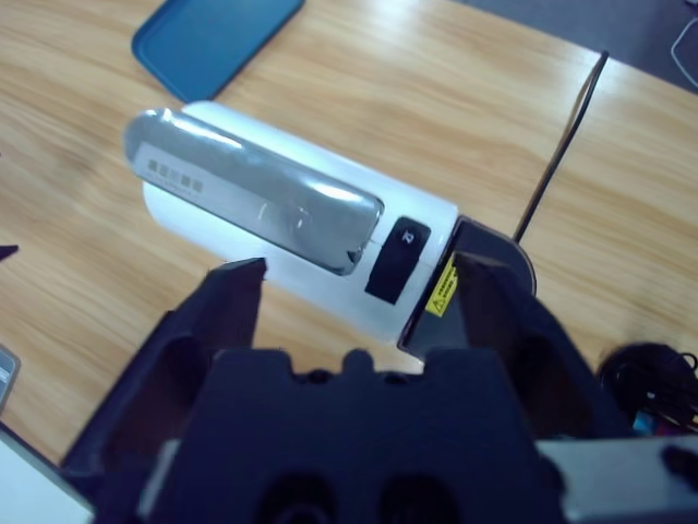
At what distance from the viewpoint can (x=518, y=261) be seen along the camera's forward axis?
221 millimetres

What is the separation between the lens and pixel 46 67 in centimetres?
48.3

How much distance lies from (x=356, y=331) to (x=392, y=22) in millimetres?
407

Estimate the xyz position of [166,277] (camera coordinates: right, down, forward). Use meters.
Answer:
(-0.255, 0.001, 0.432)

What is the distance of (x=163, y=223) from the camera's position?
22.4 cm

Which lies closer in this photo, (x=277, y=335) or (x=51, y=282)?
(x=277, y=335)

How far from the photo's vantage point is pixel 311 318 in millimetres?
405

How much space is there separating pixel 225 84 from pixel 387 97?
22.3cm

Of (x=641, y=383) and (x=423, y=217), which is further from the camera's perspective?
(x=641, y=383)

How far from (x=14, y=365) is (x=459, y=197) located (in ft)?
2.17

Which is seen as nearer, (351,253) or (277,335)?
(351,253)

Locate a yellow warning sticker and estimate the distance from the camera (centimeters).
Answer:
(443, 287), 22.5 centimeters

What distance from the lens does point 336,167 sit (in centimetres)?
19.8

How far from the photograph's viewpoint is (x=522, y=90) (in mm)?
398

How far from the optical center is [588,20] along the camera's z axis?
1127mm

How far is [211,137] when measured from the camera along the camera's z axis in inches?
7.75

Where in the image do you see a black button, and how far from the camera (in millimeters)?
[395,260], 179 millimeters

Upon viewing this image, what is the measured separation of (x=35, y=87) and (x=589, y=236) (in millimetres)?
821

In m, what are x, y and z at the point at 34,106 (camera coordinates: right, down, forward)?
(-0.501, -0.264, 0.480)

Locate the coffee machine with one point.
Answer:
(296, 235)
